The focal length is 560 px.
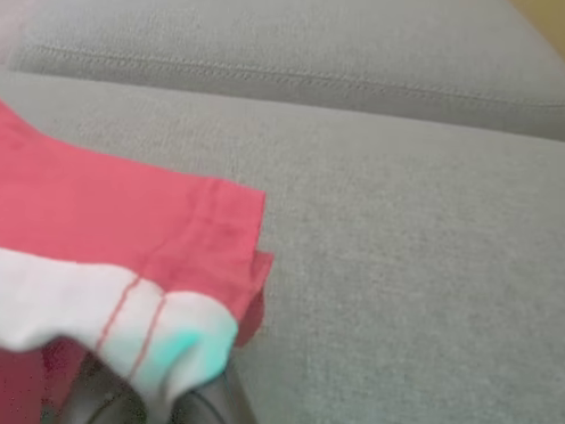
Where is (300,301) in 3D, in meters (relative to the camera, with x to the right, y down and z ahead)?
(0.006, 0.031, 0.197)

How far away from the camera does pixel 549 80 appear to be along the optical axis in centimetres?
56.2

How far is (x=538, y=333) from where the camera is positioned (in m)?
0.209

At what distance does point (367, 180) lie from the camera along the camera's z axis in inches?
10.94

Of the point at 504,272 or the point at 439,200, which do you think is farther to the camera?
the point at 439,200

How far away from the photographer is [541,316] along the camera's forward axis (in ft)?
0.713

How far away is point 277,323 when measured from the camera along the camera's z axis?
0.187 meters

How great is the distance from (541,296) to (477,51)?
0.381 meters

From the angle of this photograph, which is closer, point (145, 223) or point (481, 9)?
point (145, 223)

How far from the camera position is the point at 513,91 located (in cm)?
53.6

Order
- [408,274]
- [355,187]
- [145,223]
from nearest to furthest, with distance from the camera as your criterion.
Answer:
1. [145,223]
2. [408,274]
3. [355,187]

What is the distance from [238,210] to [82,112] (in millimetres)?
181

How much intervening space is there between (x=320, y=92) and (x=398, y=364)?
362 millimetres

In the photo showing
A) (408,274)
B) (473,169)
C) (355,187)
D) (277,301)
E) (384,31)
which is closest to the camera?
(277,301)

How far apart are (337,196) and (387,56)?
12.09 inches

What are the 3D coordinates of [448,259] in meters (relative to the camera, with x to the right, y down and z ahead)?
(0.061, 0.019, 0.234)

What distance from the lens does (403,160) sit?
304mm

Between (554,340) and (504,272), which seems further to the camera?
(504,272)

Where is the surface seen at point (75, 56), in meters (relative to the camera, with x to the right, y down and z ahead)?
(-0.186, -0.142, 0.492)

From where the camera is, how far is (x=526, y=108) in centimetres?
53.4

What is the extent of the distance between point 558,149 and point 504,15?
358mm

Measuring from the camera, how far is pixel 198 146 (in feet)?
0.917

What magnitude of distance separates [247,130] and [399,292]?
13.6 cm
